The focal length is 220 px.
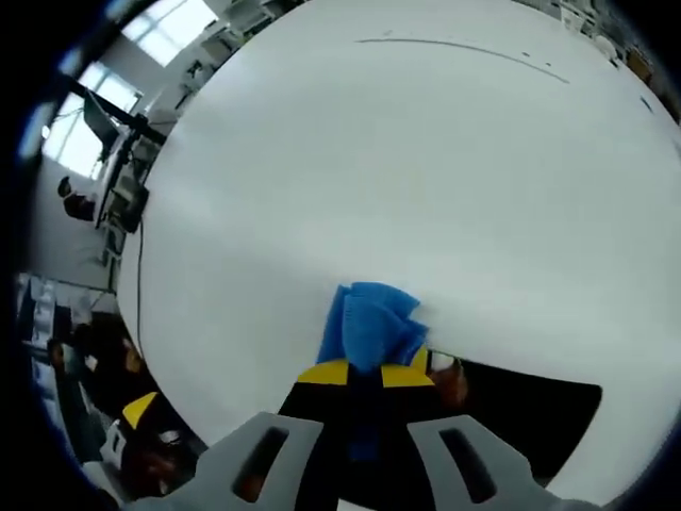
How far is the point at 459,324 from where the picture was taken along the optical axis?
123 mm

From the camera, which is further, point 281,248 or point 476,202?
point 281,248

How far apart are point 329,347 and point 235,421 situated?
15.5cm

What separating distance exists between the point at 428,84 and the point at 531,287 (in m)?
0.200

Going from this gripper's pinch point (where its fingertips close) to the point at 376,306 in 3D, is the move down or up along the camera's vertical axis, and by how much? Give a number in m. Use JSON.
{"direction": "up", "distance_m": 0.034}

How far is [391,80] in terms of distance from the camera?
173 millimetres

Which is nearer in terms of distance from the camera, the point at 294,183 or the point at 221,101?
the point at 294,183

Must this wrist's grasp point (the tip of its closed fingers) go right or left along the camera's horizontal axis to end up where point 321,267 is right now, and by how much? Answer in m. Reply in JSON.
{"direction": "left", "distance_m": 0.034}

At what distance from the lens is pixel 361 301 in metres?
0.106

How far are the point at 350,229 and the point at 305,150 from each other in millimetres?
91

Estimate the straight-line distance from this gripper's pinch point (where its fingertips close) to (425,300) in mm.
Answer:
44

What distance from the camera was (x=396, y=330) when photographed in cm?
10.6

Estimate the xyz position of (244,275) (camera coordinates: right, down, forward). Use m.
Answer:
(-0.094, 0.013, 0.174)

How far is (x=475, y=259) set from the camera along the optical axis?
12.7 cm

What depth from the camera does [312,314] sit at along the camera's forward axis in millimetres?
150

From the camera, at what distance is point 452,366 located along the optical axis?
11.2 cm

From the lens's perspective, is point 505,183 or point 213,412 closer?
point 505,183

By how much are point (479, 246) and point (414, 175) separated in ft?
0.219

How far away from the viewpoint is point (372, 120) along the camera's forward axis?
0.548 ft

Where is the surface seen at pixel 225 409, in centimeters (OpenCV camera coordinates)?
(-13.0, 14.8, 15.9)

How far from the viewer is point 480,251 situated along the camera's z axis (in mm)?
127

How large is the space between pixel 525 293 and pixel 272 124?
28.0 centimetres

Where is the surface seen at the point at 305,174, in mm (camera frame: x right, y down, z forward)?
(-41, -72, 174)

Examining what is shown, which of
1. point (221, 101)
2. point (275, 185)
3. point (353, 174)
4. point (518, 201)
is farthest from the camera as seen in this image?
point (221, 101)

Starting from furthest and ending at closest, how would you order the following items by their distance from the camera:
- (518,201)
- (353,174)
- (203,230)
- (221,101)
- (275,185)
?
(221,101) → (203,230) → (275,185) → (353,174) → (518,201)

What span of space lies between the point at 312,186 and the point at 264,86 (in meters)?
0.230

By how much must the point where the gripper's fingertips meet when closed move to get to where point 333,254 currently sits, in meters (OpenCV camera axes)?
(-0.026, -0.059, 0.026)
